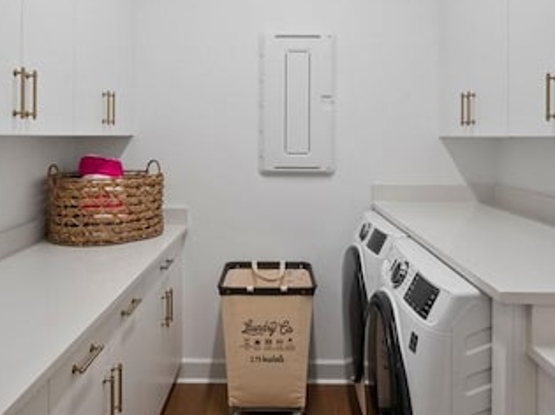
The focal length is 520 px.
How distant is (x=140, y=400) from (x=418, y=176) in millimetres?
1688

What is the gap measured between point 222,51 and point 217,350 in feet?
5.17

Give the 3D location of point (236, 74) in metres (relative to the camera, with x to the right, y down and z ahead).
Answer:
(-0.22, -0.71, 2.65)

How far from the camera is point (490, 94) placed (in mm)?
2056

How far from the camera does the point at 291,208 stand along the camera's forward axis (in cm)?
274

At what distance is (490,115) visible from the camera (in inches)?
81.5

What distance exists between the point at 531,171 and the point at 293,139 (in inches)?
44.9

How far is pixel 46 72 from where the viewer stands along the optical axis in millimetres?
1625

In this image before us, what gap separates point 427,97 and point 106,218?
5.61 feet

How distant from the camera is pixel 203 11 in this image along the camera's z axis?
2610mm

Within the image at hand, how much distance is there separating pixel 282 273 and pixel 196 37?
1293 mm

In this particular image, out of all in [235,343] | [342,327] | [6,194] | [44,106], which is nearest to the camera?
[44,106]

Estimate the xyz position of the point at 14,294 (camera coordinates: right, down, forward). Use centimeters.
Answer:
(-76, 24, 153)

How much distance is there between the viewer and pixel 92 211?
2169mm

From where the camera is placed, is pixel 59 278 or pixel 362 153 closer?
pixel 59 278

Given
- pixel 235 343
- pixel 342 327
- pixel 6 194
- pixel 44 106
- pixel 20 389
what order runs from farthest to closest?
pixel 342 327
pixel 235 343
pixel 6 194
pixel 44 106
pixel 20 389

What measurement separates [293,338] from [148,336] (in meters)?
0.66

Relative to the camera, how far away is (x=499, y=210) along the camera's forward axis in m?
2.60

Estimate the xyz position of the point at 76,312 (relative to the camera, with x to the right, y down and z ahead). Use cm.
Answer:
(-52, 26, 138)

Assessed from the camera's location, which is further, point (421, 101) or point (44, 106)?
point (421, 101)

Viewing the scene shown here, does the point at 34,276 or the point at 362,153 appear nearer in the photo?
the point at 34,276

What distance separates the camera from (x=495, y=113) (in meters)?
2.02

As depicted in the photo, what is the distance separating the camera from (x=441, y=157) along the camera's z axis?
8.93 ft
